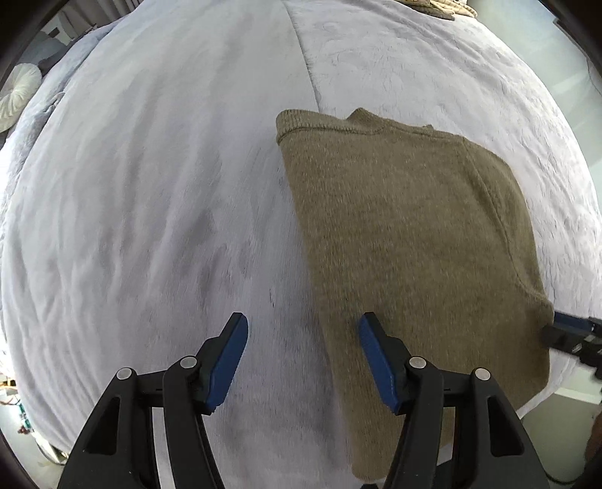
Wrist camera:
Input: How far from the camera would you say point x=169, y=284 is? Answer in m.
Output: 0.177 m
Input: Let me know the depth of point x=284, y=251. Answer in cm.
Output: 17.7 cm
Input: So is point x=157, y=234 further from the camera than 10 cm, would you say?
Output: yes
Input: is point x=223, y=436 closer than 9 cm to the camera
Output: no
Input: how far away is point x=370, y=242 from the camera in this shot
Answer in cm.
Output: 14.7 cm
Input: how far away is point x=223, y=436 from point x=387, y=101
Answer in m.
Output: 0.383 m
